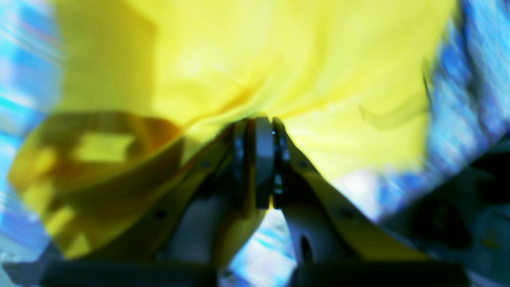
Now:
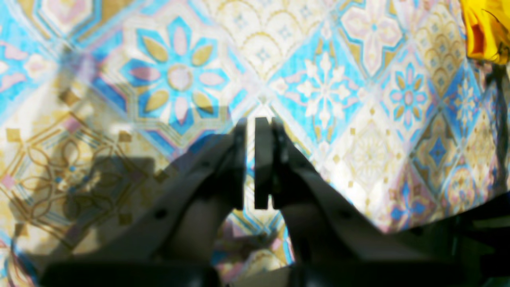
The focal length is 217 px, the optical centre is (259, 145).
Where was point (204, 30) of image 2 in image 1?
out of view
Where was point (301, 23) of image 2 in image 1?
out of view
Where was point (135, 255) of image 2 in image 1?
on the gripper
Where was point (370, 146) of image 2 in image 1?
[351, 120]
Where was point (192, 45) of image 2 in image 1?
out of view
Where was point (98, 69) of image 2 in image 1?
out of view
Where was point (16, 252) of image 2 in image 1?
out of view
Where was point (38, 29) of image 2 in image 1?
out of view
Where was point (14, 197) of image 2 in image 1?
out of view
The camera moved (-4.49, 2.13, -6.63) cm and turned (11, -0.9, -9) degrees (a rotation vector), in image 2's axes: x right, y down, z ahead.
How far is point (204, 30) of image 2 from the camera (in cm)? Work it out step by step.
In image 1: out of view, so can't triangulate
Depth ≈ 14.2 cm
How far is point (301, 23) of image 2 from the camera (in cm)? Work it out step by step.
In image 1: out of view, so can't triangulate
Depth ≈ 17.3 cm
